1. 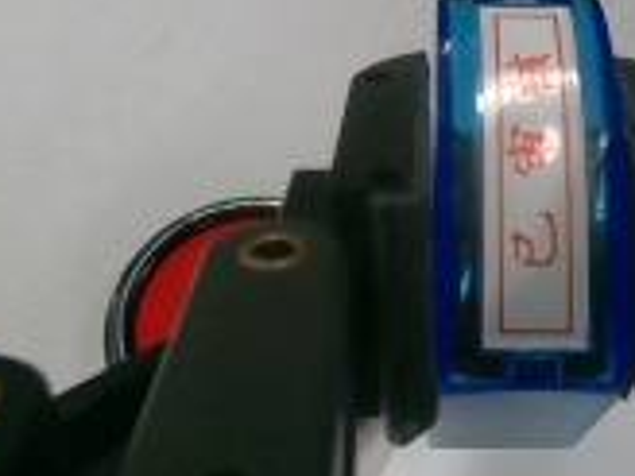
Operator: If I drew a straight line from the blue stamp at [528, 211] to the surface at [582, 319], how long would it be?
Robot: 1.4 cm
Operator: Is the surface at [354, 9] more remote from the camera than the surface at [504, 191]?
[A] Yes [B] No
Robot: A
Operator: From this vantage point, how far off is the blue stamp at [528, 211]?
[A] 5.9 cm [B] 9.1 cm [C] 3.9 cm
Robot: B
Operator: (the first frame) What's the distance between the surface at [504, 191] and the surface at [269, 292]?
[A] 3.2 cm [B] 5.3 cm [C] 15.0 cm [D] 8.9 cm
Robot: A
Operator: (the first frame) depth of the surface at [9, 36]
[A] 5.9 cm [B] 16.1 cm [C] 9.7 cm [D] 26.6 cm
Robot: D
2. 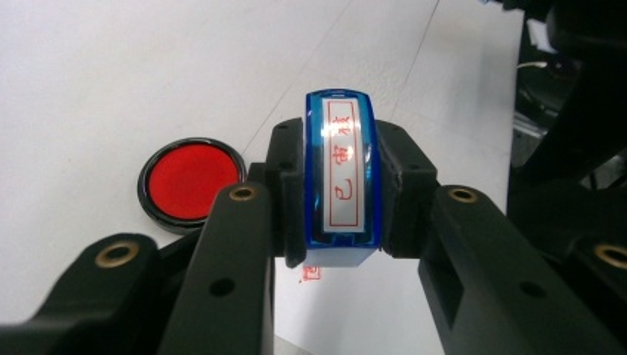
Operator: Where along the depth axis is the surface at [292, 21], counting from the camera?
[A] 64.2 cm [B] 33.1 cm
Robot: B
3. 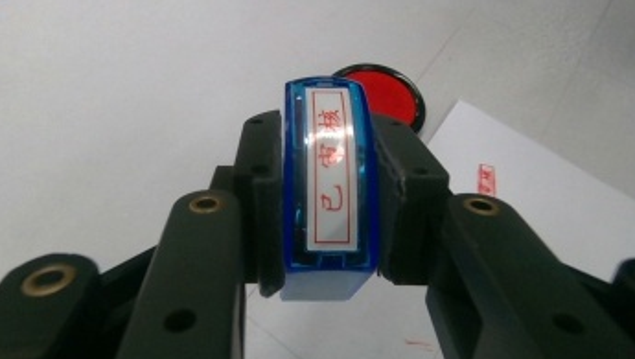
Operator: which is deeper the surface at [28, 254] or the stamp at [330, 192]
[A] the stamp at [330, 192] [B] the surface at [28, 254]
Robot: B
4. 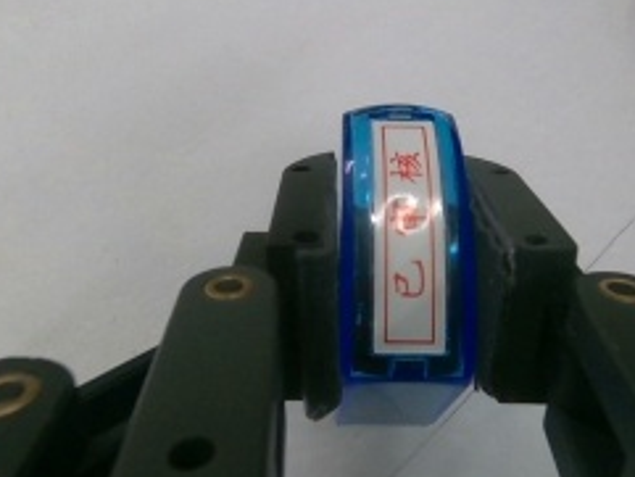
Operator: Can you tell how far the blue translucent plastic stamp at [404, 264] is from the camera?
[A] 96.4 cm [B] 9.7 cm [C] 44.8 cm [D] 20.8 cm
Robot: B
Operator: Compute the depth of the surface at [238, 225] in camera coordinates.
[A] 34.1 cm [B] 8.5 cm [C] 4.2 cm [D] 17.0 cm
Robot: D
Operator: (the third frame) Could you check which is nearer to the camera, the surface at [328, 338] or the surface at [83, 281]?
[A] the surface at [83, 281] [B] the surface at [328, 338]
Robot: A
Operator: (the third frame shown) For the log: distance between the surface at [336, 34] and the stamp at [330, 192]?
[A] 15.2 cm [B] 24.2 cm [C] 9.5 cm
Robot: B
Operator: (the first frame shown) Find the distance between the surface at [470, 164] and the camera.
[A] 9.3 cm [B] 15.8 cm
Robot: A
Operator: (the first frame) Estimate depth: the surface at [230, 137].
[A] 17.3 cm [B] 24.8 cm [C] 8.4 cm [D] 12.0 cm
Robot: B
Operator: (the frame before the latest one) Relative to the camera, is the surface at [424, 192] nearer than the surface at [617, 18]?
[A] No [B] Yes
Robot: B
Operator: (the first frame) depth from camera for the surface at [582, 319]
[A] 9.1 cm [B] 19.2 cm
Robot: A
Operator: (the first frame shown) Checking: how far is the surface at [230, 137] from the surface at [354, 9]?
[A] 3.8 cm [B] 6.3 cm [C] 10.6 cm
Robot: B
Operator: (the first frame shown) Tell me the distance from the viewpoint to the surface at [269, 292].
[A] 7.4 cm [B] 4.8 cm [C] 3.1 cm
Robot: A
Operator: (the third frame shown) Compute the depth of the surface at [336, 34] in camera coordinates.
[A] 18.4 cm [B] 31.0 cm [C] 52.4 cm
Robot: B
